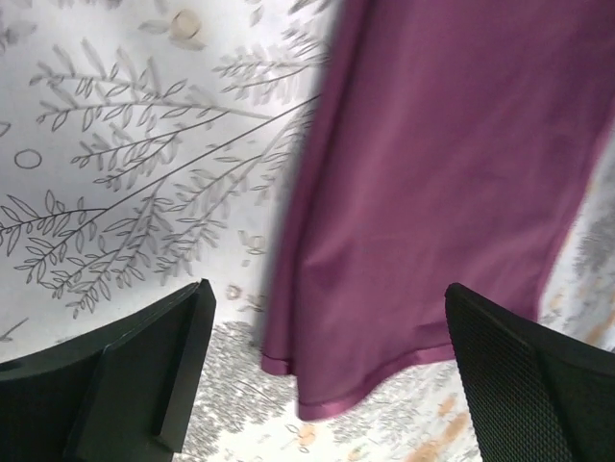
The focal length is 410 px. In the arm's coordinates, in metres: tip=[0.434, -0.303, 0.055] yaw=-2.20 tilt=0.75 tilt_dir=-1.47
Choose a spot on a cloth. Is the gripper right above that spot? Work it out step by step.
Cloth: at (458, 137)
Where the gripper would land: (276, 249)
Error right in the image ≈ 0.107 m
Error up in the image ≈ 0.038 m
Image right, in the arm's axes = (cos(yaw), sin(yaw)) = (cos(-2.20), sin(-2.20)) = (-0.589, -0.808)
Image up, in the arm's axes = (-sin(yaw), cos(yaw)) = (0.808, -0.589)
Move = error right × image right + error up × image up = 0.107 × (-0.589, -0.808) + 0.038 × (0.808, -0.589) = (-0.032, -0.109) m
New position = tip + move = (0.434, -0.303) + (-0.032, -0.109) = (0.402, -0.412) m
Distance to move = √((-0.032)² + (-0.109)²) = 0.114 m
Lined up (within 0.02 m)? 0.114 ≥ 0.02, so no
